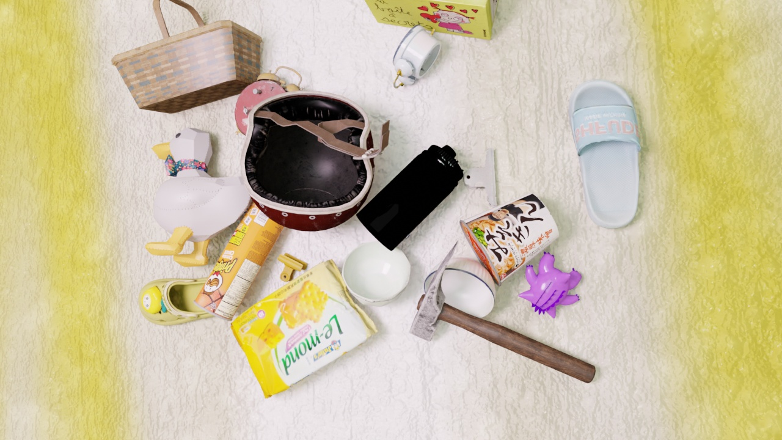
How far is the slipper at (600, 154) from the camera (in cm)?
89.8
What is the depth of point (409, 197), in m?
0.90
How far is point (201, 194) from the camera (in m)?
0.97
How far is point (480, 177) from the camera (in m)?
0.94
